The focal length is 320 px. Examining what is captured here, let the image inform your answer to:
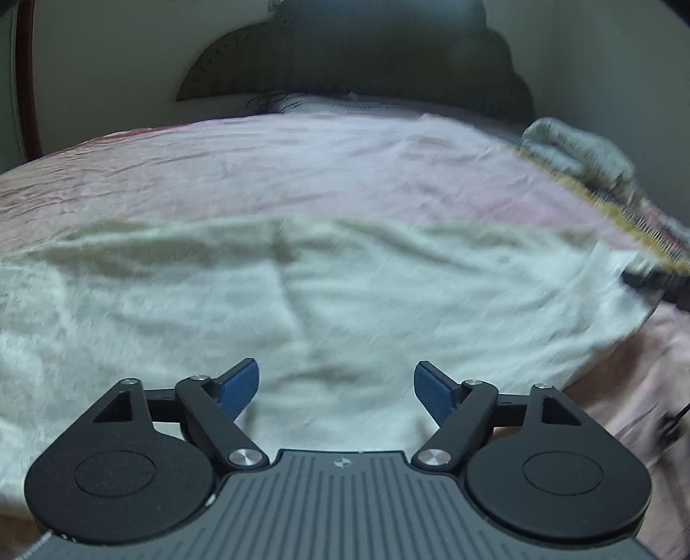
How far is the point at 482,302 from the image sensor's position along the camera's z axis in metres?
0.22

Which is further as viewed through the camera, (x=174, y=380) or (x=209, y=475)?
(x=174, y=380)

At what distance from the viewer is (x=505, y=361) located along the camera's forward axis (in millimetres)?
183

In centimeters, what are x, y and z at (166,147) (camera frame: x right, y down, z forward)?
(-28.7, -23.1, 43.1)

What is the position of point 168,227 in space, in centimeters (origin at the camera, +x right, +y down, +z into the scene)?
(-13.9, -4.9, 22.6)

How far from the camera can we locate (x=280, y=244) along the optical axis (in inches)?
9.29

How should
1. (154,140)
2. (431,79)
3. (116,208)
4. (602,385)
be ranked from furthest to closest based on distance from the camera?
(431,79)
(154,140)
(116,208)
(602,385)

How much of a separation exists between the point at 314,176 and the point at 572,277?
0.31 m

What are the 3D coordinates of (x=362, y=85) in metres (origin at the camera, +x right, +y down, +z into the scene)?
(0.085, -0.911, 1.231)

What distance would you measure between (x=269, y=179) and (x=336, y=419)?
0.29 metres

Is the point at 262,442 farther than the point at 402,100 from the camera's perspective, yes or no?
No

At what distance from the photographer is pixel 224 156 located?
0.40m

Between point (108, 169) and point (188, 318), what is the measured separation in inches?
14.30

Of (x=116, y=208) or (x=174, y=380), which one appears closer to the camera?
(x=174, y=380)

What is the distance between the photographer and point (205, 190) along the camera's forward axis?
323 millimetres

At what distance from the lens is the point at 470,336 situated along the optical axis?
7.75 inches

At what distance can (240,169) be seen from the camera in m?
0.37

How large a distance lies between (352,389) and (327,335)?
0.124 feet

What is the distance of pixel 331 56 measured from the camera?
3.604 ft

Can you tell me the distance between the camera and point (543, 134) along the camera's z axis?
0.78 m

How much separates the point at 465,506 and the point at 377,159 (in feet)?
1.50

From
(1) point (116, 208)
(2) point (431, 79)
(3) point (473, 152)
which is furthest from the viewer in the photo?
(2) point (431, 79)

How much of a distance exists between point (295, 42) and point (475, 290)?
51.37 inches
